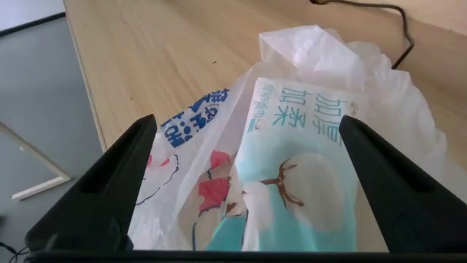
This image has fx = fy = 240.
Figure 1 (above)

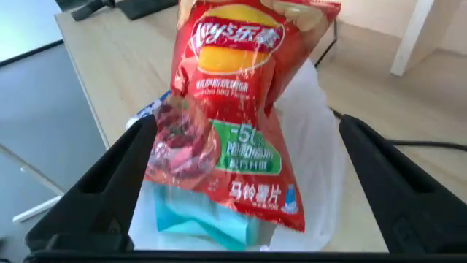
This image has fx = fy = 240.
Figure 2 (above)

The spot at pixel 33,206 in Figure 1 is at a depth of 3.6 ft.
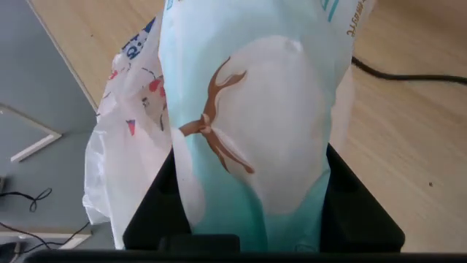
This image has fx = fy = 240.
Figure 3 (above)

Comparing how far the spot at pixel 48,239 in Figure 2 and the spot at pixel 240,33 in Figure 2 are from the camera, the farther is the spot at pixel 240,33 in Figure 2.
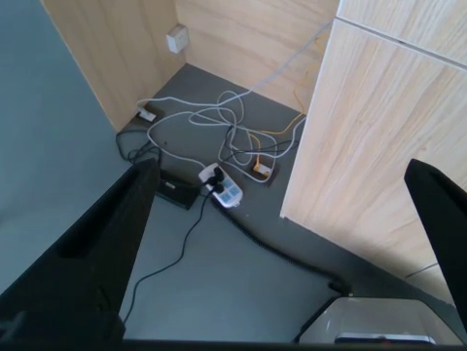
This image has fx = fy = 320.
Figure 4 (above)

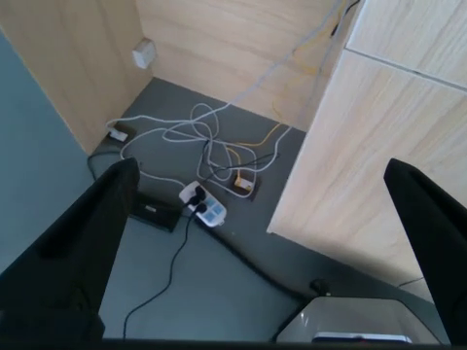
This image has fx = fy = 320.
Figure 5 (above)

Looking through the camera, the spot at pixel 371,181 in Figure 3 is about 0.6 ft away.
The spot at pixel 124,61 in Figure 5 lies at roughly 3.3 ft from the camera.
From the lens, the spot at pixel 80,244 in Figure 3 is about 3.3 ft away.
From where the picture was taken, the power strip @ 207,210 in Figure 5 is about 3.2 ft away.
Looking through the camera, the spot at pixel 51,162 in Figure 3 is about 3.9 ft away.
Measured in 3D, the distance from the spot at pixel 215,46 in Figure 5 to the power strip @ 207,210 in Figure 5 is 1.6 ft.
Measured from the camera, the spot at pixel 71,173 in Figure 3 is 3.8 ft away.
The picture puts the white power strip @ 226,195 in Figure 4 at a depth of 3.3 ft.
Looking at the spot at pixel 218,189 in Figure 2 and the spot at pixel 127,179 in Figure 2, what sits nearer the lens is the spot at pixel 127,179 in Figure 2.
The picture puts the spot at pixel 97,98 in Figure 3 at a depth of 1.1 ft.
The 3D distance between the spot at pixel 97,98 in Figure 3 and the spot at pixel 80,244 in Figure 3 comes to 3.2 ft.
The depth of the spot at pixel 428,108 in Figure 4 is 1.4 ft.
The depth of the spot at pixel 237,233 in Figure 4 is 3.2 ft.
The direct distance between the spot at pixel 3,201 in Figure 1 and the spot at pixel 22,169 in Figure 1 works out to 0.6 ft.
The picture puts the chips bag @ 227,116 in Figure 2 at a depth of 0.6 ft.
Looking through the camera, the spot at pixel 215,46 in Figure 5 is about 3.2 ft away.
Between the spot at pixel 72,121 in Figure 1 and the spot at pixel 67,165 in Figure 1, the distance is 1.1 ft.
